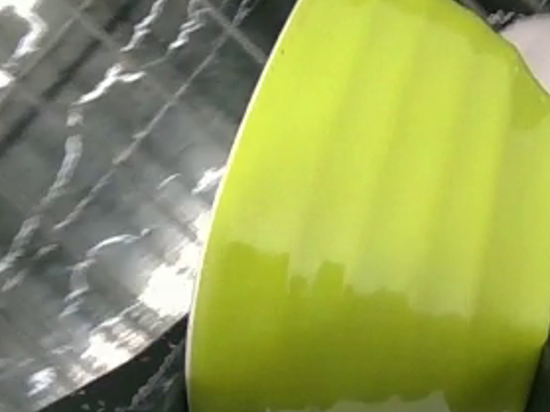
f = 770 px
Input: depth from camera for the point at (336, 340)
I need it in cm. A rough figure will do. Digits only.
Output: 10
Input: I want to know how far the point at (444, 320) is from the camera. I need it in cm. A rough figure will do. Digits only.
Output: 11
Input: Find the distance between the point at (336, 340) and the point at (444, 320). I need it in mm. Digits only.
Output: 16
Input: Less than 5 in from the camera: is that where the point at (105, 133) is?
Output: No
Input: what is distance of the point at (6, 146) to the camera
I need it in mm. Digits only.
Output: 290
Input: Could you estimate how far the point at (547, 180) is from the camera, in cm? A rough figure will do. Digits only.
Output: 12
